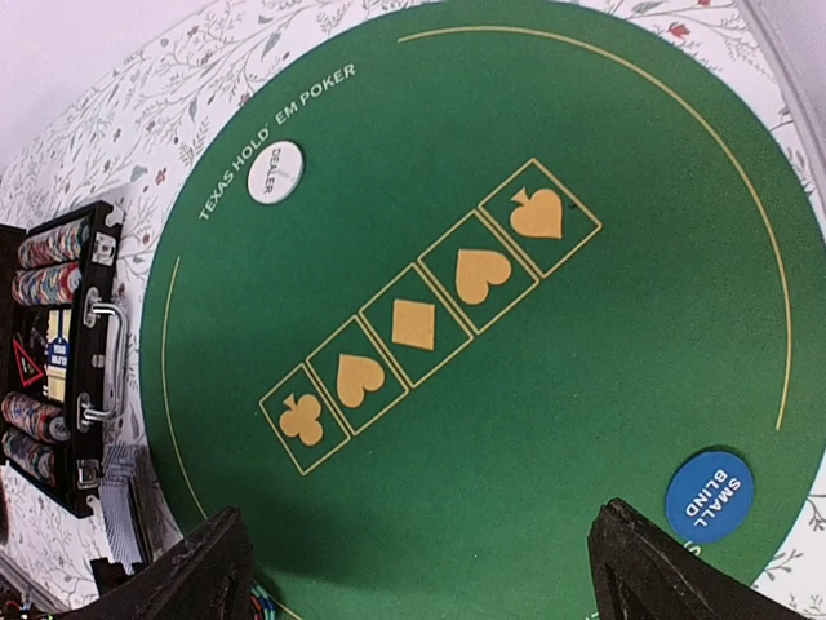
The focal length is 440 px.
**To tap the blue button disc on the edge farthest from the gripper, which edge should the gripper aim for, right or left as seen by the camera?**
right

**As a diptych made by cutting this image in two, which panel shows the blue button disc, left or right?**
right

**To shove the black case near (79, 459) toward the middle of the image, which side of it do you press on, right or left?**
left

